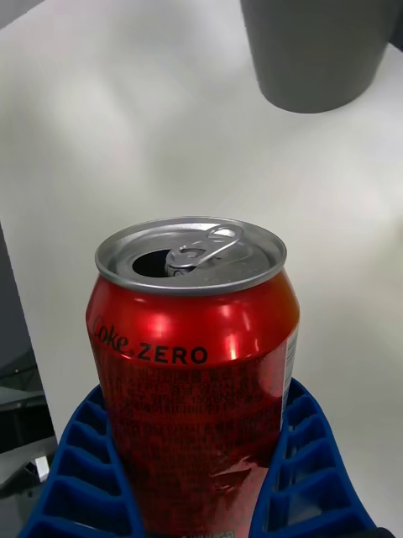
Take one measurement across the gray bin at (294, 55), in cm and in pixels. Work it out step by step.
Real size ≈ 15.3 cm
Edge pixels: (253, 56), (382, 56)
Size in the image = 382 − 253 = 129 px
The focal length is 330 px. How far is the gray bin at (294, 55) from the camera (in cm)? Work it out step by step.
Distance from the camera = focal length × real size / size in the image = 330 × 15.3 / 129 = 39.1 cm
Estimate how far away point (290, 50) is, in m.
0.357
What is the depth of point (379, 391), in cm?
31.6
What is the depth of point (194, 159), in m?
0.474
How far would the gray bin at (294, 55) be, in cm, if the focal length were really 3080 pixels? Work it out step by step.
Distance from the camera = focal length × real size / size in the image = 3080 × 15.3 / 129 = 365.3 cm
